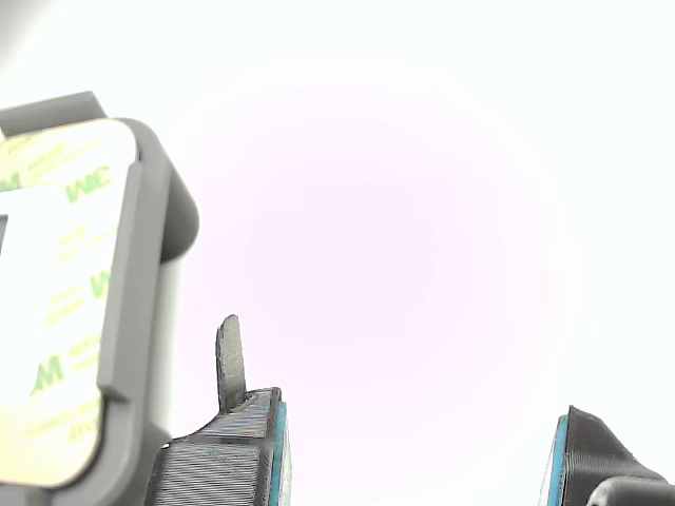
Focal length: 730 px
camera depth of pixel [107, 335] (inches) = 9.4
pixel [15, 389] distance from lens (inches) = 9.7
pixel [518, 330] camera distance (inches) = 11.1
depth order pixel [536, 154] vs pixel [7, 241] - farther = pixel [536, 154]
